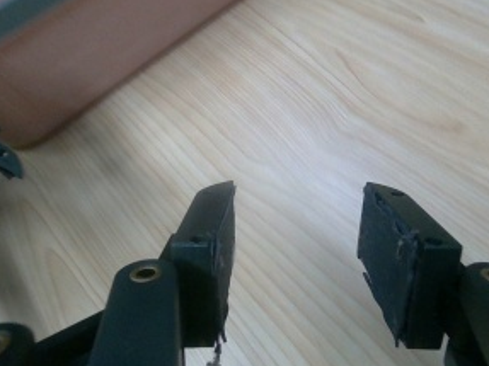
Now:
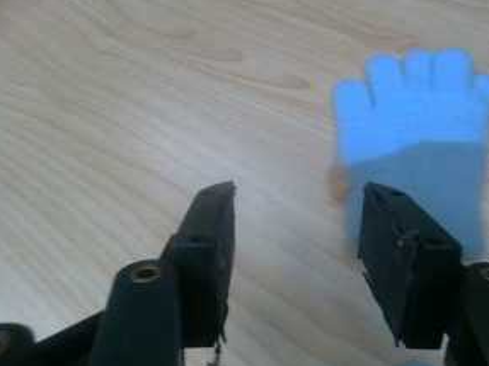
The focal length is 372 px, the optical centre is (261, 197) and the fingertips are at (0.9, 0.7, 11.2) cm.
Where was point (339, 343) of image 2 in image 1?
out of view
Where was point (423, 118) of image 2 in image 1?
out of view
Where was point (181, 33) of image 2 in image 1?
[444, 123]
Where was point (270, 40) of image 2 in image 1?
out of view
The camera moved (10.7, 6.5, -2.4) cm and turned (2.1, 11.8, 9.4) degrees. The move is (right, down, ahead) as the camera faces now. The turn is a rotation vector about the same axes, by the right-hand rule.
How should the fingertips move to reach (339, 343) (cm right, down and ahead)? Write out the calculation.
In image 1: out of view, so can't triangulate
Depth ≈ 15.2 cm
Right of the camera = (x - centre x) · depth / focal length = (339 - 261) · 15.2 / 372 = 3.2 cm
Down from the camera = (y - centre y) · depth / focal length = (343 - 197) · 15.2 / 372 = 6.0 cm
Offset = (right, down, depth) - fingertips = (3.2, 6.0, 15.2) - (0.9, 0.7, 11.2) = (2.3, 5.3, 4.0) cm
Would closing now pinch that exact spot? no
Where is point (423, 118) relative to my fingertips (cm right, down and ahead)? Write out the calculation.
In image 1: out of view, so can't triangulate
Depth ≈ 18.8 cm
Right of the camera = (x - centre x) · depth / focal length = (423 - 261) · 18.8 / 372 = 8.2 cm
Down from the camera = (y - centre y) · depth / focal length = (118 - 197) · 18.8 / 372 = -4.0 cm
Offset = (right, down, depth) - fingertips = (8.2, -4.0, 18.8) - (0.9, 0.7, 11.2) = (7.3, -4.7, 7.6) cm
Would closing now pinch that exact spot? no
